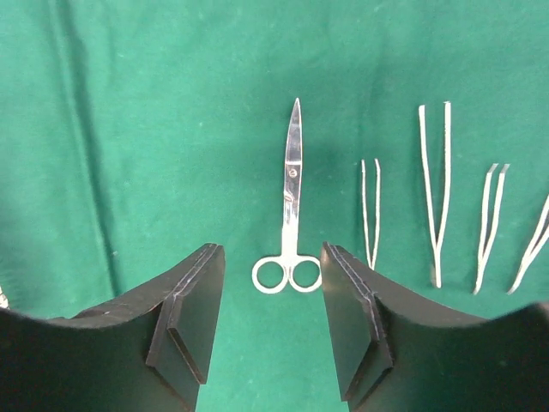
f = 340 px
* **distance from camera to the surface at [381, 316]:** 0.073 metres.
* **measured depth of the surface at [405, 193]:** 0.233 metres.
* **the surface at [165, 32] to the surface at [405, 193] straight line:** 0.184 metres.
